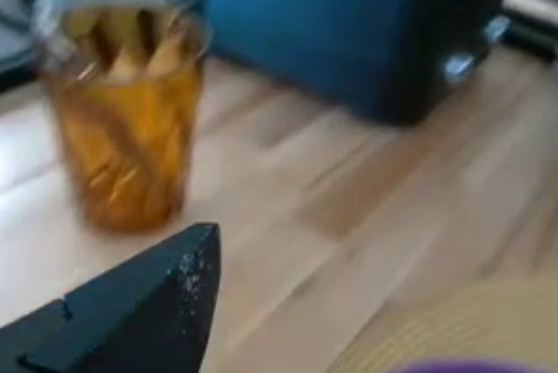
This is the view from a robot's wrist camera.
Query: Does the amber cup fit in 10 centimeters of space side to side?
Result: yes
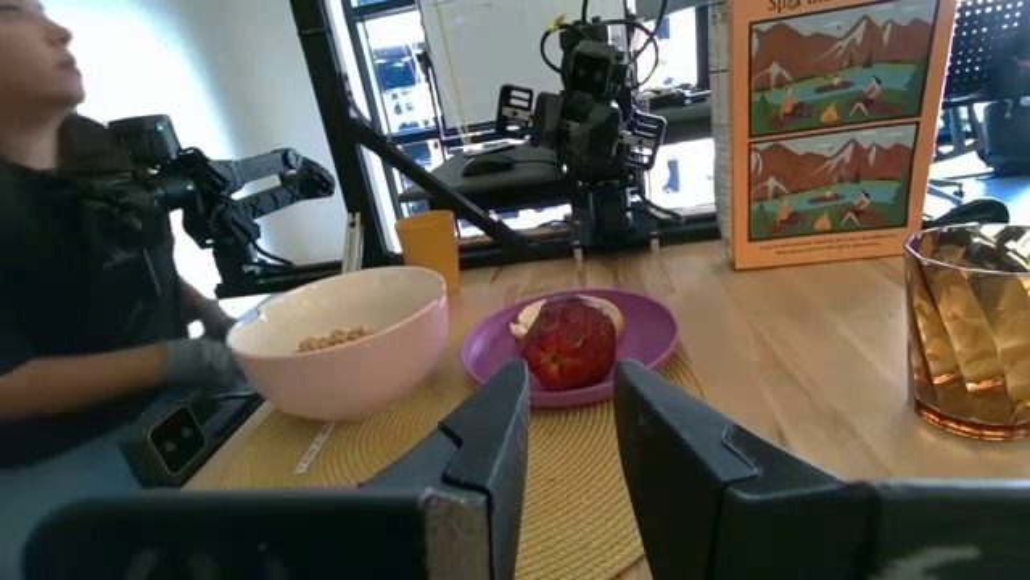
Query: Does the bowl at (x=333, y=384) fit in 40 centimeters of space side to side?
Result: yes
